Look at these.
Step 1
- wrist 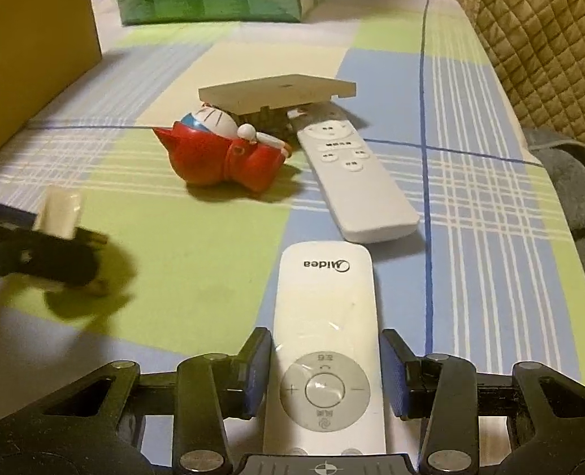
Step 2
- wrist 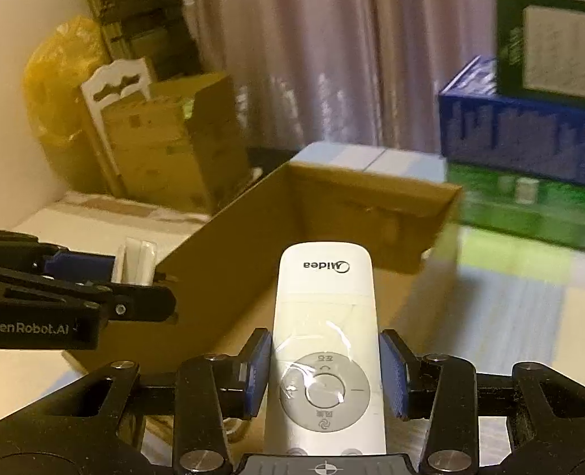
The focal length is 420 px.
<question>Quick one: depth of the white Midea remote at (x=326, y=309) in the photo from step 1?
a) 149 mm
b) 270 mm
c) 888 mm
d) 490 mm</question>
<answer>a</answer>
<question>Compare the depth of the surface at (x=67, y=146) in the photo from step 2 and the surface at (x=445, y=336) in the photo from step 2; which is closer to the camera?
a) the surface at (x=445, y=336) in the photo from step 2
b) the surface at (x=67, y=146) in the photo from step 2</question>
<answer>a</answer>
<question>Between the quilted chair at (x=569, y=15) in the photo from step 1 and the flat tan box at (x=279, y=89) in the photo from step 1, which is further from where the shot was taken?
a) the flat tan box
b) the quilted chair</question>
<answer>b</answer>
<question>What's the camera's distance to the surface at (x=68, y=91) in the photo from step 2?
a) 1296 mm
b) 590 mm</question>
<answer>a</answer>
